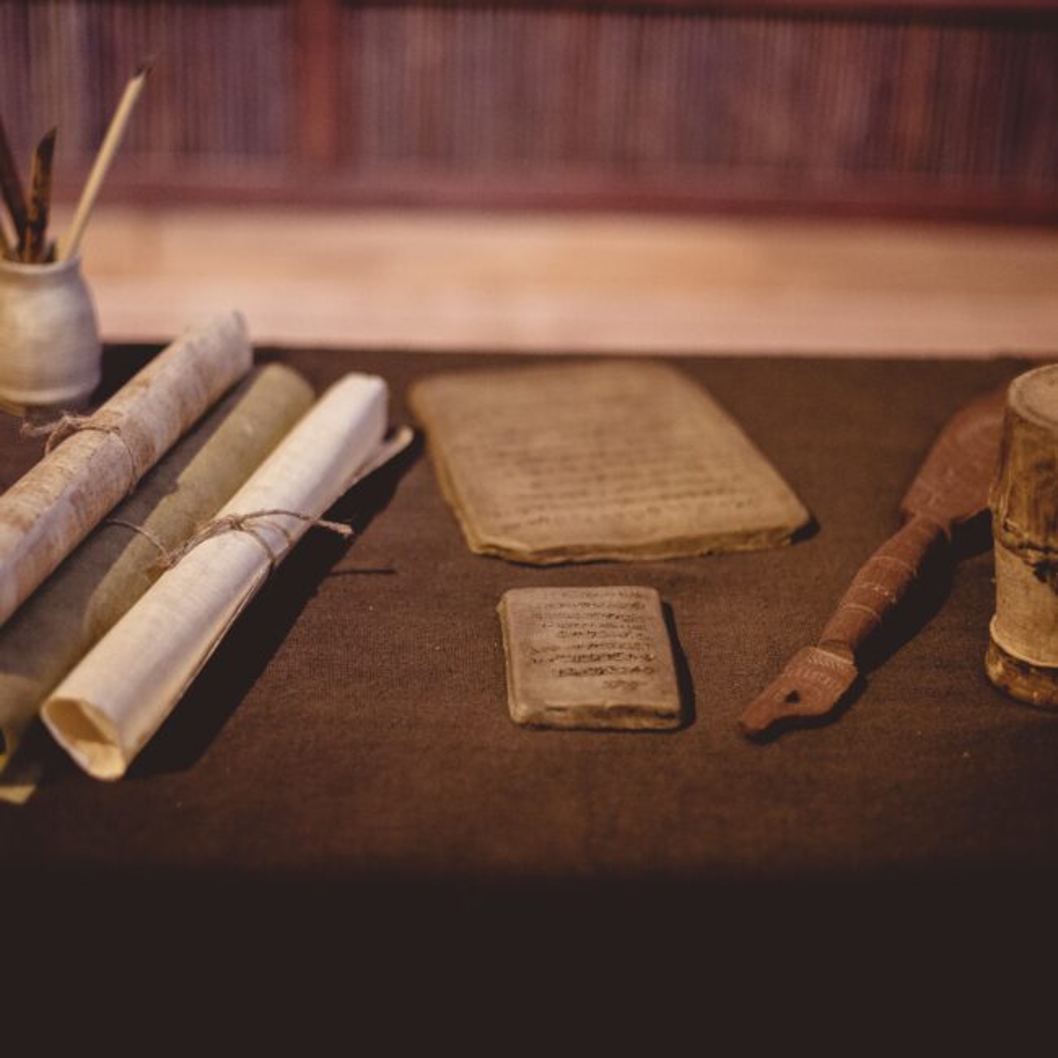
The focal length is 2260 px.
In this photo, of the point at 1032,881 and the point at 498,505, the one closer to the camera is the point at 1032,881.
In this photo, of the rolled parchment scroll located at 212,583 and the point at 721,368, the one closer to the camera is the rolled parchment scroll located at 212,583.
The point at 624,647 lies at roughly 109.1 cm from the camera.
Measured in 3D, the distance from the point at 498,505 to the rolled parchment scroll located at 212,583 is 22.0 cm.
